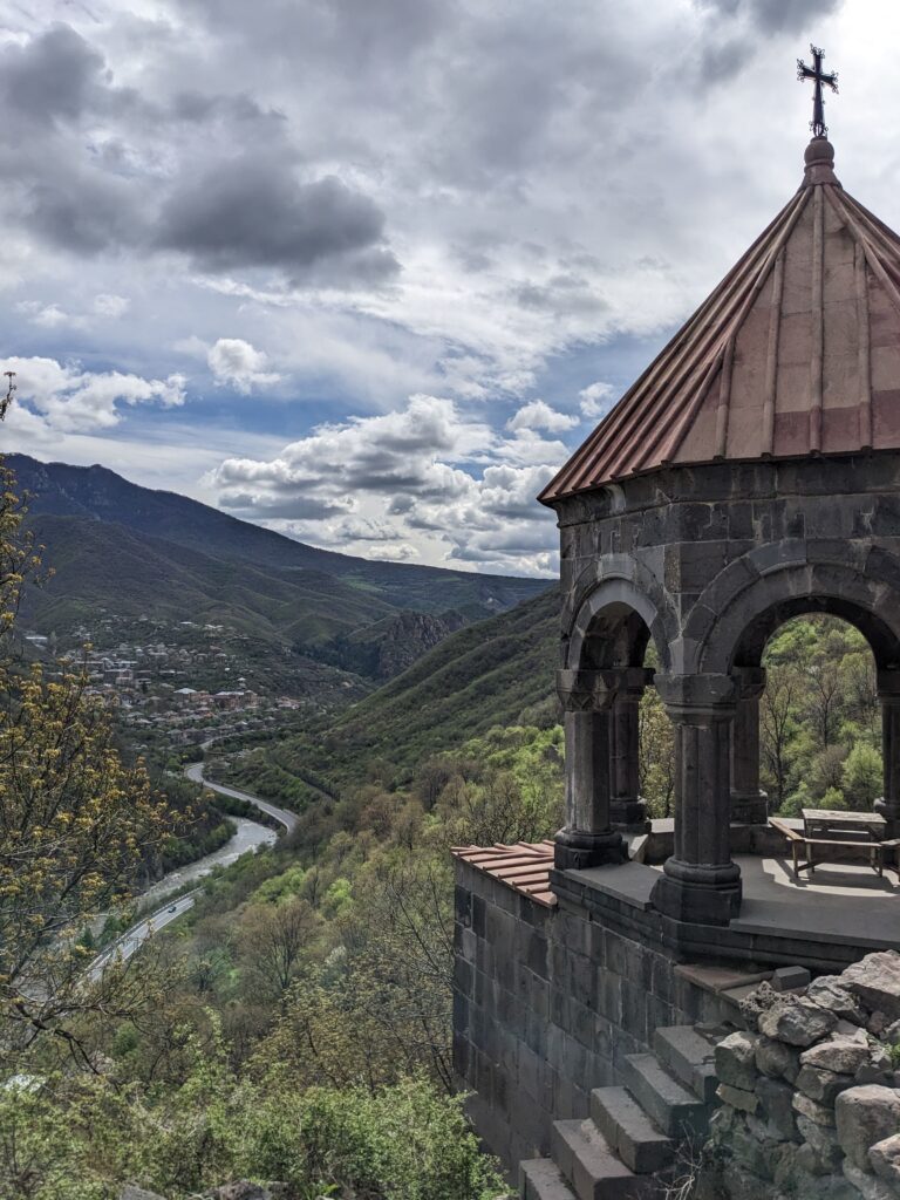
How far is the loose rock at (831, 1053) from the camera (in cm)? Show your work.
Edges: (800, 1062), (871, 1050)
Real span ≈ 29.3 cm
Span in the image = √((871 − 800)² + (1062 − 1050)²) = 72 px
Focal length ≈ 860 px
Depth = focal length × real span / span in the image = 860 × 29.3 / 72 = 350.0 cm
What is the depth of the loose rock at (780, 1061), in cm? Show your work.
Edges: (755, 1053), (800, 1067)
Real span ≈ 20.7 cm
Span in the image = √((800 − 755)² + (1067 − 1053)²) = 47 px
Depth = focal length × real span / span in the image = 860 × 20.7 / 47 = 378.8 cm
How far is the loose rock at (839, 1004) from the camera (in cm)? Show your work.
Edges: (808, 985), (866, 1018)
Real span ≈ 29.0 cm
Span in the image = √((866 − 808)² + (1018 − 985)²) = 67 px
Depth = focal length × real span / span in the image = 860 × 29.0 / 67 = 372.2 cm
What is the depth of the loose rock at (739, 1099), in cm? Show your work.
Edges: (715, 1094), (758, 1105)
Real span ≈ 20.9 cm
Span in the image = √((758 − 715)² + (1105 − 1094)²) = 44 px
Depth = focal length × real span / span in the image = 860 × 20.9 / 44 = 408.5 cm
